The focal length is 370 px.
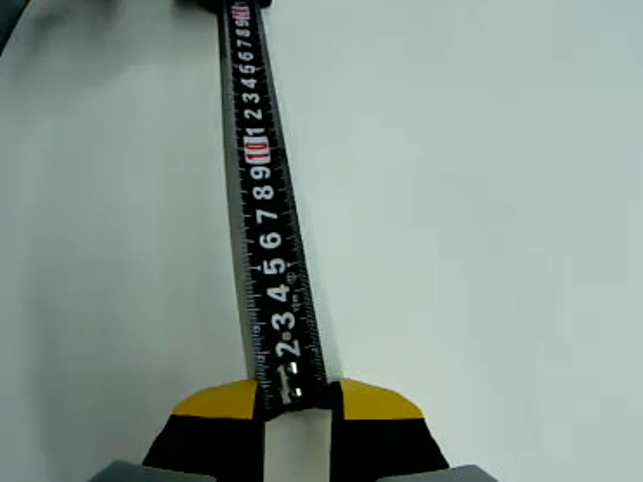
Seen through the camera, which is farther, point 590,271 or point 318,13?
point 318,13

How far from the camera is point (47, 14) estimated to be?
0.190 m

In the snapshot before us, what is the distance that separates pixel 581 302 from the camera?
0.504ft

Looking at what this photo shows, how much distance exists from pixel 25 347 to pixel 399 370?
0.166 metres

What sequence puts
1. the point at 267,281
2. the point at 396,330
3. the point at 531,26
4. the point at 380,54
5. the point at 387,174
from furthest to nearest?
the point at 531,26, the point at 380,54, the point at 387,174, the point at 396,330, the point at 267,281

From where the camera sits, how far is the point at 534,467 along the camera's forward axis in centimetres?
12.8

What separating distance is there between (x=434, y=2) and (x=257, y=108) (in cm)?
16.5

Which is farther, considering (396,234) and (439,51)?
(439,51)

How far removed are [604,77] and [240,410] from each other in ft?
1.087

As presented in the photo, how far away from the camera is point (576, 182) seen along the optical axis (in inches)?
6.88

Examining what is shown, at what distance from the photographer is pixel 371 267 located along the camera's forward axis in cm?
15.0

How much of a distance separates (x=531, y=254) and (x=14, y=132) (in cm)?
29.3

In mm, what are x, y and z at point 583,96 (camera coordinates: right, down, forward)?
(191, -96, 199)

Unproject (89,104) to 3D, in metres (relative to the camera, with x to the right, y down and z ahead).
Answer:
(-0.129, -0.073, 0.164)

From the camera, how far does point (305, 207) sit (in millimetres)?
155

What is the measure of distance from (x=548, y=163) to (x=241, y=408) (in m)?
0.193

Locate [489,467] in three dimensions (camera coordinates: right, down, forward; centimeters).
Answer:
(7.4, 10.2, 12.7)

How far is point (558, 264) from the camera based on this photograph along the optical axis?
158 millimetres

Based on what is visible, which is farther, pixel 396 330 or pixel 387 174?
pixel 387 174

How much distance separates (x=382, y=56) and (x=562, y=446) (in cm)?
23.1

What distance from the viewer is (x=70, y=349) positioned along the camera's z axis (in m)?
0.127

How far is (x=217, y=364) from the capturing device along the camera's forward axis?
0.133 metres

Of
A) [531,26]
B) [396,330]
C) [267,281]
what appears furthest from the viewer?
[531,26]
